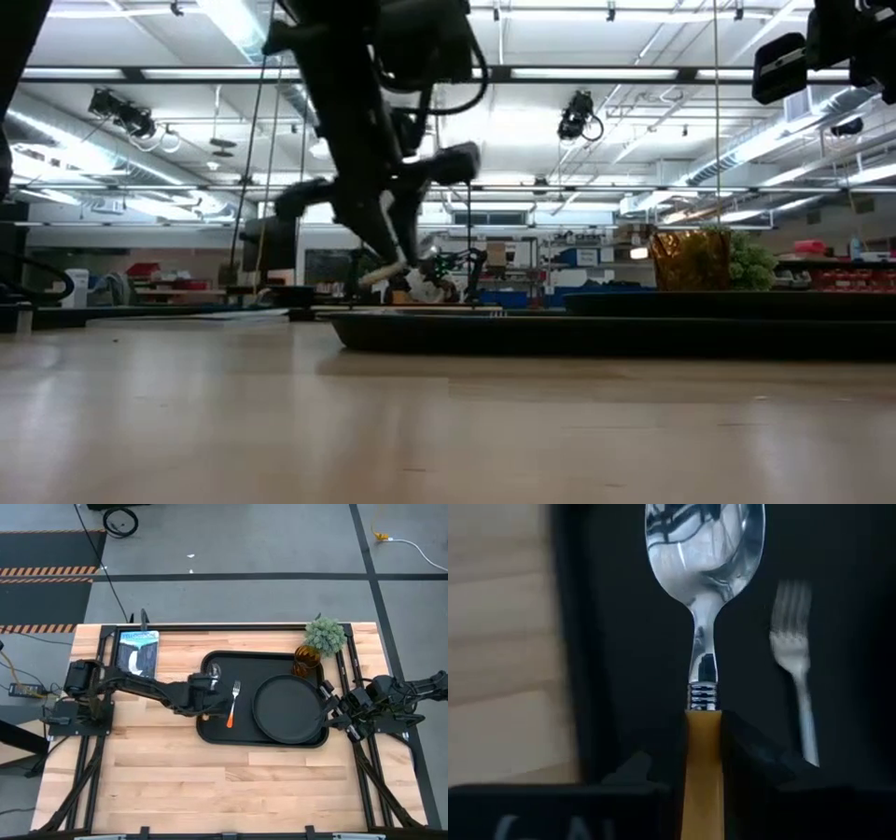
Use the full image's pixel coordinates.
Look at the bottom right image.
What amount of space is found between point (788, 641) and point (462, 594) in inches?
7.74

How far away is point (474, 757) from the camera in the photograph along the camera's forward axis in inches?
5.95

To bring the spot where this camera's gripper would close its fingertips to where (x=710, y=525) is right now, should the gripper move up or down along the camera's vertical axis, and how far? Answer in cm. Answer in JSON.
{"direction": "up", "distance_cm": 7.3}

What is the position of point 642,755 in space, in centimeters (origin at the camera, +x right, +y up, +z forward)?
(-0.7, -1.9, 7.0)

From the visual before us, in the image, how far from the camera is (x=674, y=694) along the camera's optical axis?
17.5 centimetres

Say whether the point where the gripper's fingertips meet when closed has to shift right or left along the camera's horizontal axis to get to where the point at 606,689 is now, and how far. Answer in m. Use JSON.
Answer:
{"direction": "left", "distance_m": 0.049}

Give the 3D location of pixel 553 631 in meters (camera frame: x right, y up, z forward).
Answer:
(-0.068, 0.023, 0.175)

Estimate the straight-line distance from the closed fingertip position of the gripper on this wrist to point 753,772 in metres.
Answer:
0.042

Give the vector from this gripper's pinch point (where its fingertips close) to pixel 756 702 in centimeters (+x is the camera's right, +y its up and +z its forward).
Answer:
(3.8, 0.2, 7.1)

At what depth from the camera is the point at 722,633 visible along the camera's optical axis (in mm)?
188

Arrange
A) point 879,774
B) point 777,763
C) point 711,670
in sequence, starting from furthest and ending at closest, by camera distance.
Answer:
point 879,774 > point 711,670 > point 777,763

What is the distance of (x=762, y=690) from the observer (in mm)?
182

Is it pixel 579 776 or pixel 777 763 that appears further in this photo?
pixel 579 776

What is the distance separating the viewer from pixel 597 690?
0.169m

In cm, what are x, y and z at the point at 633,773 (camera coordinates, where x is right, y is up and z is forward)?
(-0.8, -2.1, 6.2)

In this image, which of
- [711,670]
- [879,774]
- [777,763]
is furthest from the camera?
[879,774]

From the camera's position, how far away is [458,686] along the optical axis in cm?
15.9

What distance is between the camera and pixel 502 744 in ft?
0.508

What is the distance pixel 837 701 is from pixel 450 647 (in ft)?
0.747

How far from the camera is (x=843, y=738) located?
182mm

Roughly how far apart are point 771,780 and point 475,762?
0.493 ft

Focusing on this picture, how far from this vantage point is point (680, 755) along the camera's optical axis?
71 mm

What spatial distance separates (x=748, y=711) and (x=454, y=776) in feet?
0.514

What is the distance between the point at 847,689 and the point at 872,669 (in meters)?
0.025

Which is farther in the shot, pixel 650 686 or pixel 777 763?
pixel 650 686

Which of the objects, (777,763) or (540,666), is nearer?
(777,763)
